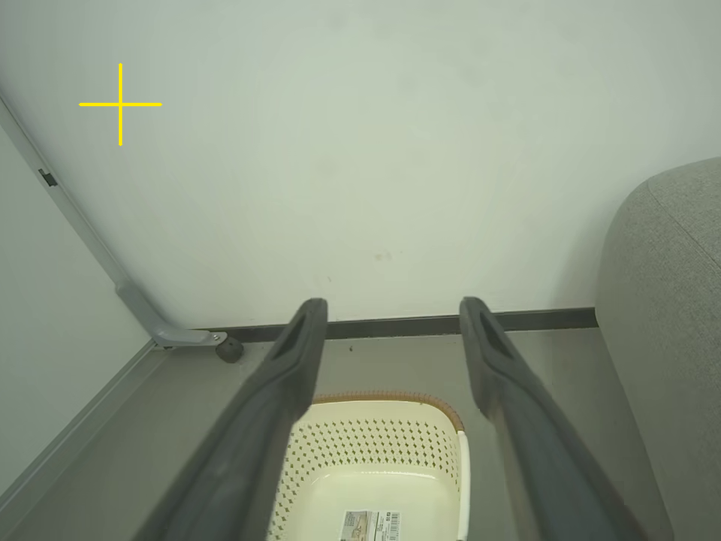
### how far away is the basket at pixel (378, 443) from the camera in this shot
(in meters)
0.54 m

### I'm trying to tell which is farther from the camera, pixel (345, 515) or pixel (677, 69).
Pixel (345, 515)

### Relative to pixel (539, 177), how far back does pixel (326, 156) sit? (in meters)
0.09 m

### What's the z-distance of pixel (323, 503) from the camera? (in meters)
0.54 m

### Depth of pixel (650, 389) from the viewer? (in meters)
0.33 m

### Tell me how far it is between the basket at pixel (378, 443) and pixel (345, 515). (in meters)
0.11 m

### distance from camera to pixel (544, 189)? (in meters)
0.55 m

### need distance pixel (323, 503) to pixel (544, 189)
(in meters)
0.59 m

